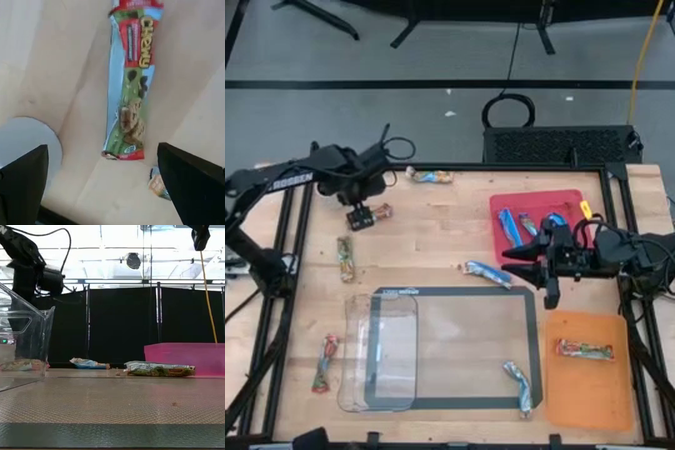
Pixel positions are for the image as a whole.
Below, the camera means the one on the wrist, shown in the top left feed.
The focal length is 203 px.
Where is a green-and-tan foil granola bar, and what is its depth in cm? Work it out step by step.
Pixel: (129, 81)
Edges: (108, 77), (151, 81)
Span in pixels = √((151 - 108)² + (81 - 77)²) = 43 px
Actual span ≈ 3.2 cm
Distance = focal length × actual span / span in pixels = 203 × 3.2 / 43 = 15.1 cm
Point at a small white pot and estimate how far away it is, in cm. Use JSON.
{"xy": [6, 153], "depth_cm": 14.4}
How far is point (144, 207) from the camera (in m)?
0.21
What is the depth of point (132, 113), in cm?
15.6
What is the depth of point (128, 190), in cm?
20.6
